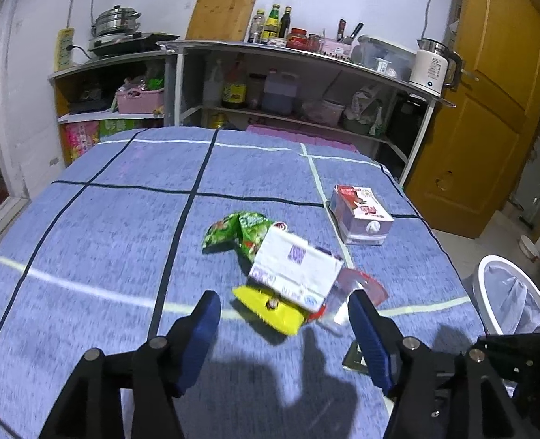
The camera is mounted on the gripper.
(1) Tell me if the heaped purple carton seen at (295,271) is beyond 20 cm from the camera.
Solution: no
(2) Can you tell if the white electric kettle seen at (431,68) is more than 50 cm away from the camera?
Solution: yes
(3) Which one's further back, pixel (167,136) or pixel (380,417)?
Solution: pixel (167,136)
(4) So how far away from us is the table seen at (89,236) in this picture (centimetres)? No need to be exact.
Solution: about 20 cm
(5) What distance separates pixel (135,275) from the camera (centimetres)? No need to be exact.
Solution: about 18 cm
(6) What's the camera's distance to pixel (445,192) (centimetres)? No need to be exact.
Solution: about 109 cm
